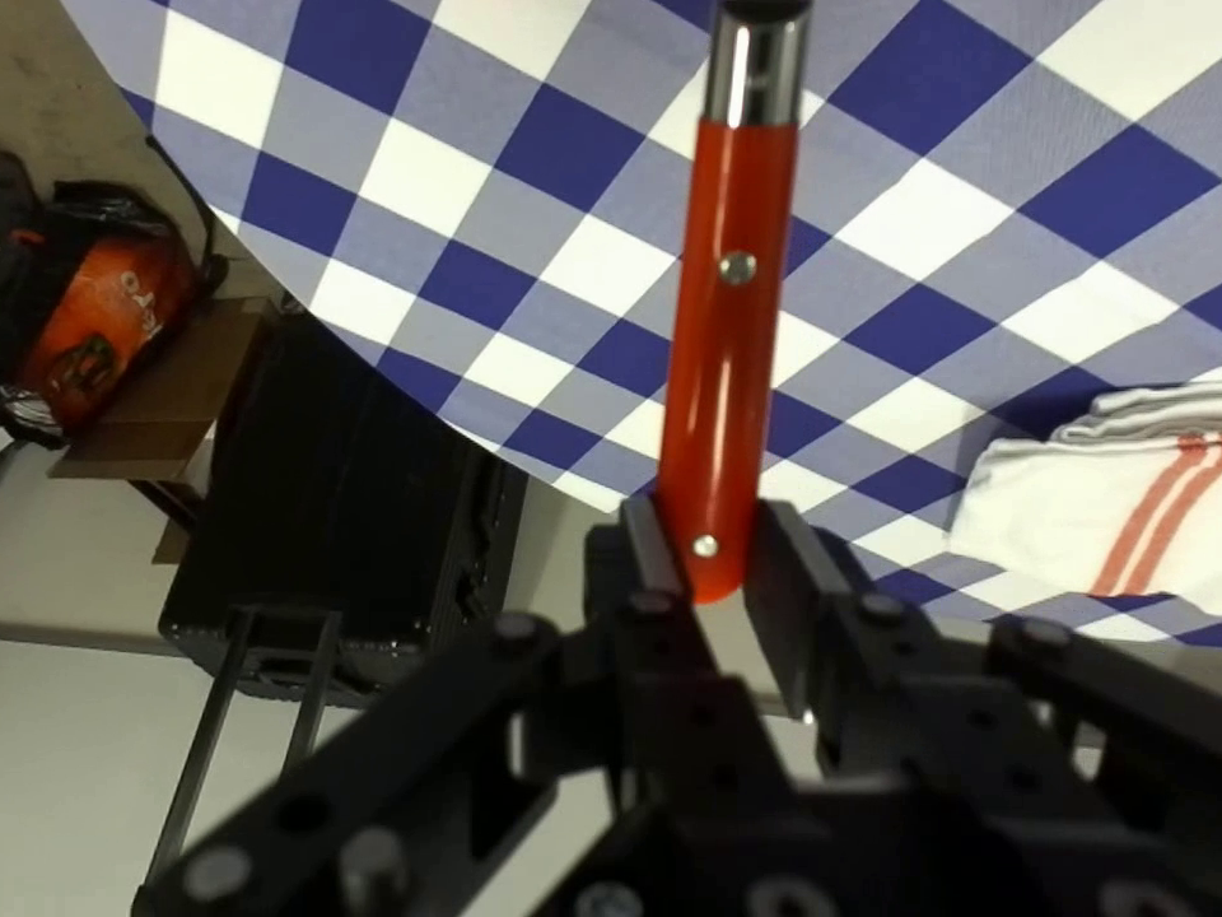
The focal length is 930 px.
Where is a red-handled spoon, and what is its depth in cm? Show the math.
Pixel: (728, 330)
Opposite edges: (679, 293), (779, 305)
Span in the image = √((779 - 679)² + (305 - 293)²) = 101 px
Actual span ≈ 1.6 cm
Distance = focal length · actual span / span in the image = 930 · 1.6 / 101 = 14.7 cm
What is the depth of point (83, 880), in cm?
139.2
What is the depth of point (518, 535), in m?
1.444
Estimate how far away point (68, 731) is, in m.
1.535
